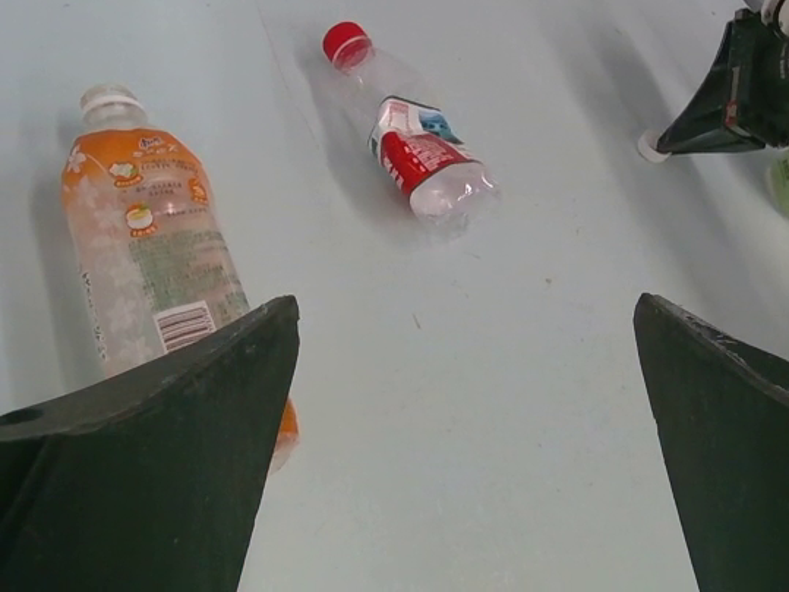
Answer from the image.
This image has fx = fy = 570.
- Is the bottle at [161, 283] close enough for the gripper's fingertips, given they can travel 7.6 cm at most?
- No.
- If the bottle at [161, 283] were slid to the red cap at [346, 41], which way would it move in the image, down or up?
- Up.
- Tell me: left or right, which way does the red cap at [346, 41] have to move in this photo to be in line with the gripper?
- Right.
